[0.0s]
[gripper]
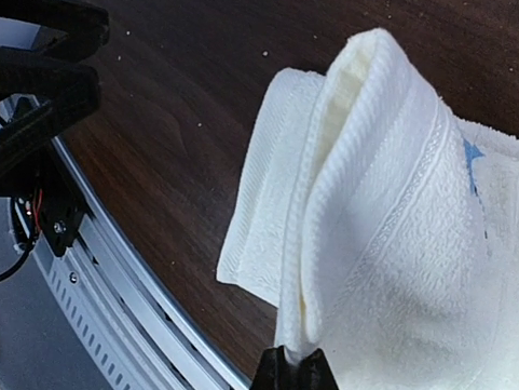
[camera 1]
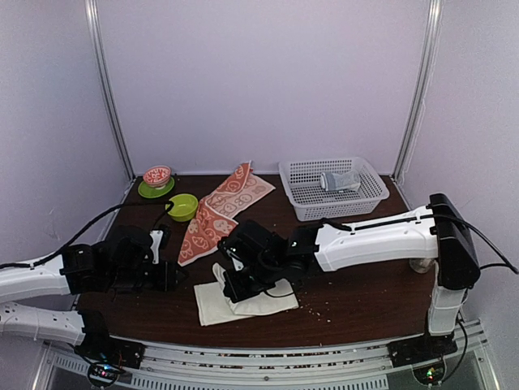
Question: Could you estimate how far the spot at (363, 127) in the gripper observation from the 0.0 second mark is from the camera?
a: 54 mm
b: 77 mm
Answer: b

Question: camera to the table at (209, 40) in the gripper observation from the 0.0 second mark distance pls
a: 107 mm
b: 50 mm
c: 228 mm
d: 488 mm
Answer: c

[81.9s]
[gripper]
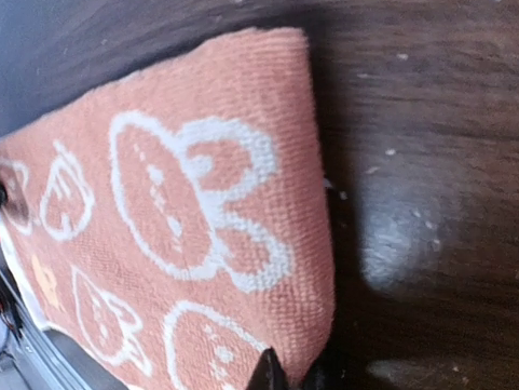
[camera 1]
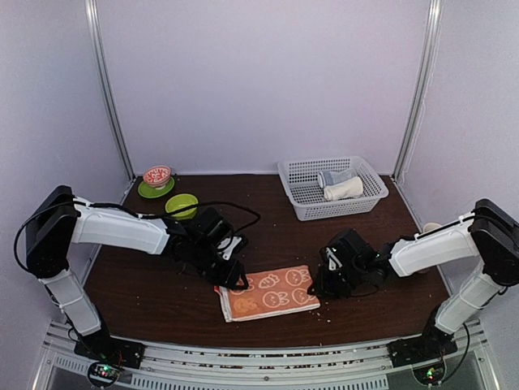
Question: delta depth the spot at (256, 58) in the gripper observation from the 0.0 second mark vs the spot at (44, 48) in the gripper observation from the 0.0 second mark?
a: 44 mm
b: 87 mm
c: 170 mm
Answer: b

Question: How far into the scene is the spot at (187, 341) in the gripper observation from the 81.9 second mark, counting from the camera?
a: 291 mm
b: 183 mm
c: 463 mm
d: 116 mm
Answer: d

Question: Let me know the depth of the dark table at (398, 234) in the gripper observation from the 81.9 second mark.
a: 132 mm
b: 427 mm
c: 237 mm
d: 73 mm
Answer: d

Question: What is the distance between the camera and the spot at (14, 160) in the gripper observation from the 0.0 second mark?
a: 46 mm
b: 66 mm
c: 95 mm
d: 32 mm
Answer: c

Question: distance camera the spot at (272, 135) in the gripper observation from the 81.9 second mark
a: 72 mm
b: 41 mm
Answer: a

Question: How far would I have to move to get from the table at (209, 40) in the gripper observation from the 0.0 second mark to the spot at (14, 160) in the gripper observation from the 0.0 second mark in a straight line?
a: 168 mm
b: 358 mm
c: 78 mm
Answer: a

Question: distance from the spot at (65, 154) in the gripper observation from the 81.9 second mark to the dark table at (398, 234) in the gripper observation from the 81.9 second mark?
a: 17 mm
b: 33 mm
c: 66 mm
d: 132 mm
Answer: d

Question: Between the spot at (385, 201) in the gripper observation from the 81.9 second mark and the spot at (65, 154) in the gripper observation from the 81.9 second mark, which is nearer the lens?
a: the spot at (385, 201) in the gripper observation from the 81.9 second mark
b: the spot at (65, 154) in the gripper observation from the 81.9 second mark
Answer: a

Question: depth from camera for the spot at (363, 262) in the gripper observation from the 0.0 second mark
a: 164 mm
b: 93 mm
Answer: b

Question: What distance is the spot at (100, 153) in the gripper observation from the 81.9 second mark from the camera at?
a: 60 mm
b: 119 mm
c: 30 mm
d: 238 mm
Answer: b

